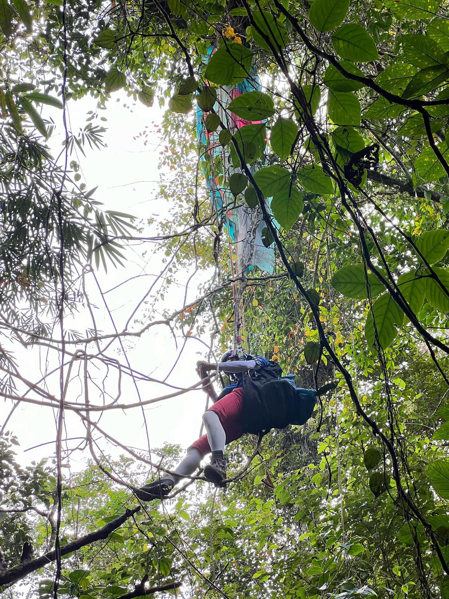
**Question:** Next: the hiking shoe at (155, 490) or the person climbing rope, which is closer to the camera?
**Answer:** The hiking shoe.

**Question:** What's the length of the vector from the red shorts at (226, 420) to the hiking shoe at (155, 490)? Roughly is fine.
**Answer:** 3 feet.

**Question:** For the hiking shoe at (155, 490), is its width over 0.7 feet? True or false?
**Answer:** False.

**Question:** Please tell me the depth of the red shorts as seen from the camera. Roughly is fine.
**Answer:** 12 feet.

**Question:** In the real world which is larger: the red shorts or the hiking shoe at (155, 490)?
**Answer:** The red shorts.

